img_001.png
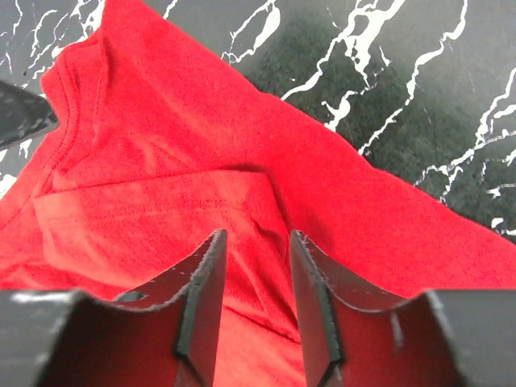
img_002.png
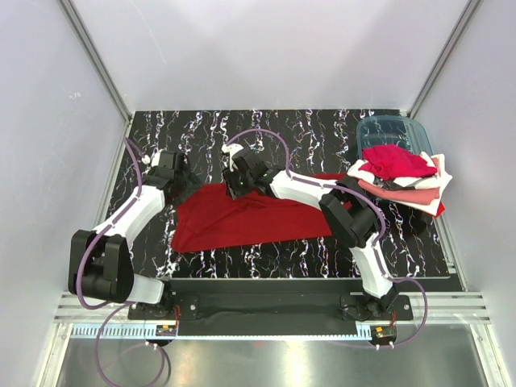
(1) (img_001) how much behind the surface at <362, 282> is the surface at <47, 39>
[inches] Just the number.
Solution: 6.0
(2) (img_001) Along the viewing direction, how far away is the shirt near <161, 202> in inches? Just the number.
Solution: 7.9
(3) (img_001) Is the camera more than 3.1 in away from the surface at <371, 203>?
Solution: Yes
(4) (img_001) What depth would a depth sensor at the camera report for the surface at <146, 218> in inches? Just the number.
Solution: 8.0
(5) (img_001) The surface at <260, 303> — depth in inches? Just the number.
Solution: 7.5
